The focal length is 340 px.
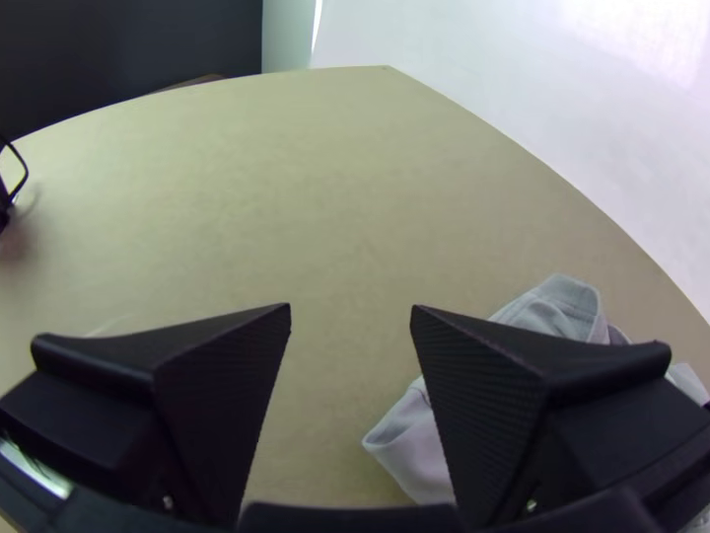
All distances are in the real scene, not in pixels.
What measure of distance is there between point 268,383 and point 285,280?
14.0 centimetres

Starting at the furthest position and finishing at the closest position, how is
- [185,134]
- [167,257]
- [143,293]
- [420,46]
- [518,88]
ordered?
[420,46] > [518,88] > [185,134] > [167,257] > [143,293]

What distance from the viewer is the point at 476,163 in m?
0.371

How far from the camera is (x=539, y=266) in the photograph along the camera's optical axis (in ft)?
0.878

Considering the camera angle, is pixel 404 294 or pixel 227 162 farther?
pixel 227 162

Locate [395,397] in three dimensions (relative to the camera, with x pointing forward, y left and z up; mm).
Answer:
(183, -23, -75)

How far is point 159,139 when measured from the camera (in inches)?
13.05

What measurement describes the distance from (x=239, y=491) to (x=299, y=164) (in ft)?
0.987

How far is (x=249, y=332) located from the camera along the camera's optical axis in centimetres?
7.7

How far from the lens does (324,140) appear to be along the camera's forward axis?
360 mm

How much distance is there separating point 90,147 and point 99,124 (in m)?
0.075

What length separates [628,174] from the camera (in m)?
0.311

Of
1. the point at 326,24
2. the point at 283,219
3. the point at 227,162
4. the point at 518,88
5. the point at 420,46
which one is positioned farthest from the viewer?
the point at 326,24

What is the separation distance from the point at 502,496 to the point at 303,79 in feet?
1.911

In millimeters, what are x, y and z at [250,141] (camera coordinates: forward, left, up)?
(343, 115, 136)

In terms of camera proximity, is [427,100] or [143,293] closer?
[143,293]

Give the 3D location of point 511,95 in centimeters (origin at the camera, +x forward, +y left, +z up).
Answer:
(42.1, -23.7, 24.9)

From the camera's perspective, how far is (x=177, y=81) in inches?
44.67

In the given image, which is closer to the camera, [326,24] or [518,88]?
[518,88]

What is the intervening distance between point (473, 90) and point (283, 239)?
0.424 metres

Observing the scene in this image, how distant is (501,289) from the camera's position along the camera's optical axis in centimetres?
24.5

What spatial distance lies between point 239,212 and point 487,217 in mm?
225

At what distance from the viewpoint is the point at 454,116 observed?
18.14 inches
